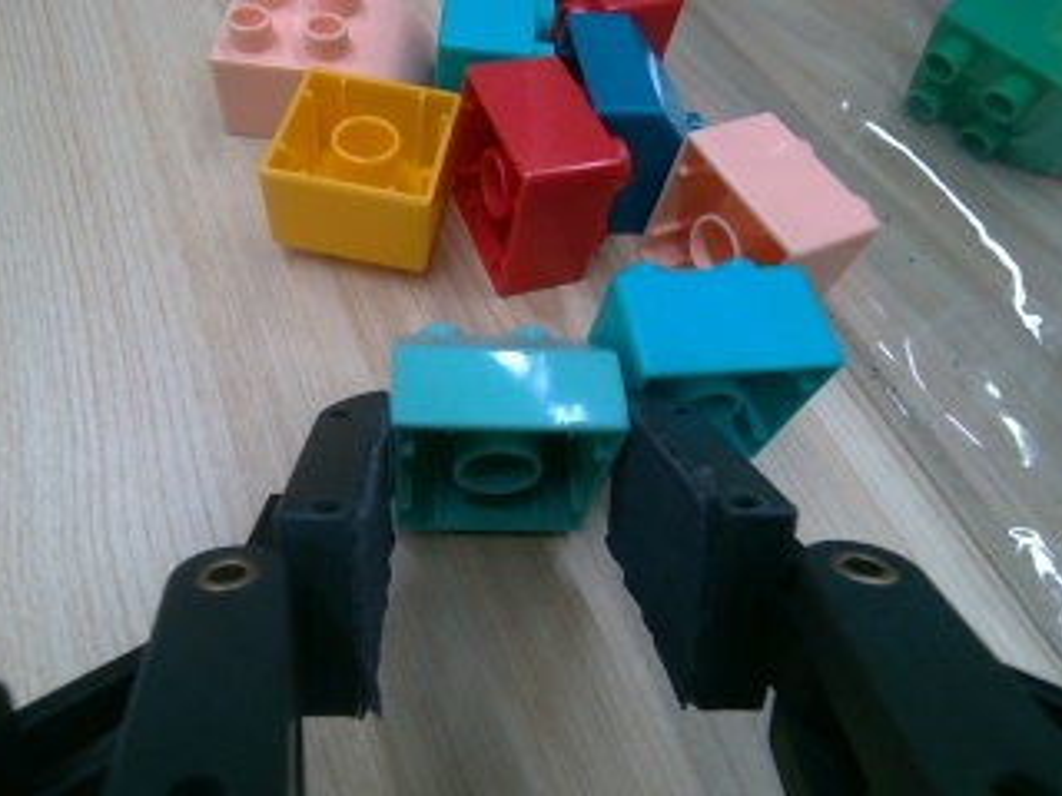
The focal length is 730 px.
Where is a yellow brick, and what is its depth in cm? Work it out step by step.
Pixel: (356, 164)
Opposite edges: (267, 152), (446, 185)
Size in pixels = √((446 − 267)² + (185 − 152)²) = 182 px
Real size ≈ 3.3 cm
Depth = focal length × real size ÷ size in pixels = 730 × 3.3 ÷ 182 = 13.2 cm
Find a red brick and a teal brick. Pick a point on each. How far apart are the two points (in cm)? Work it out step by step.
Red brick: at (539, 164), depth ≈ 12.3 cm
Teal brick: at (506, 436), depth ≈ 8.9 cm
Gap in the image plane ≈ 4.5 cm
Depth gap = 12.3 − 8.9 = 3.4 cm
Distance = √(gap in the image plane² + depth gap²) = √(4.5² + 3.4²) = 5.6 cm
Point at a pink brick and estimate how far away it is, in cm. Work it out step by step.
Pixel: (761, 207)
Opposite edges: (667, 181), (873, 217)
Size in pixels = √((873 − 667)² + (217 − 181)²) = 209 px
Real size ≈ 3.6 cm
Depth = focal length × real size ÷ size in pixels = 730 × 3.6 ÷ 209 = 12.6 cm
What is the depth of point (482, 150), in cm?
14.5
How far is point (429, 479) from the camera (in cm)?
9.9
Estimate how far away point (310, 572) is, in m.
0.070
